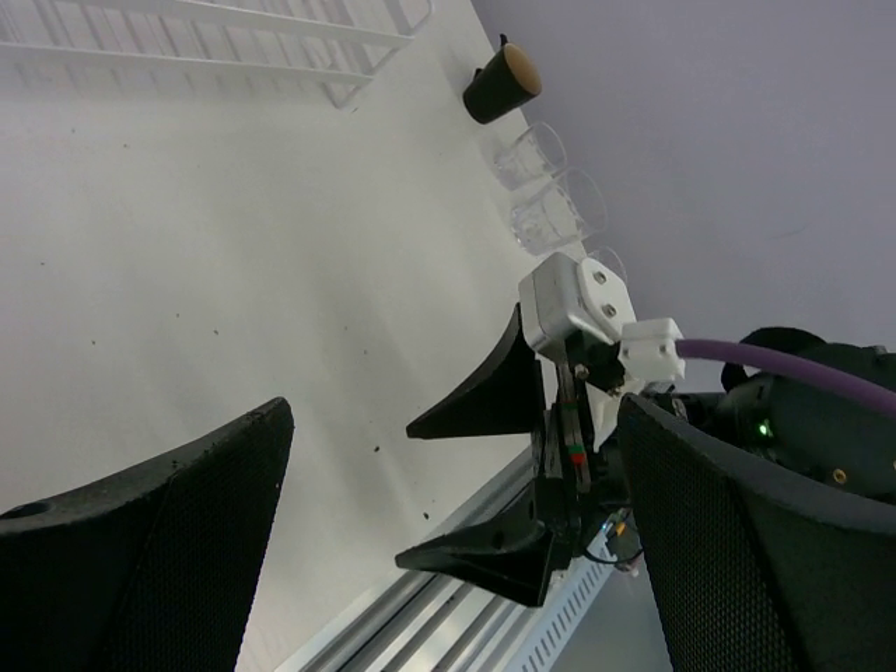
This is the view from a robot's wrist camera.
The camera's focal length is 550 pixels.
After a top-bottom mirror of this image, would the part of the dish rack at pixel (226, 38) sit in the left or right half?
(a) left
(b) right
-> a
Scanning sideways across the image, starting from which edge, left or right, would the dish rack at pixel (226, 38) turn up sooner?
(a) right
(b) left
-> b
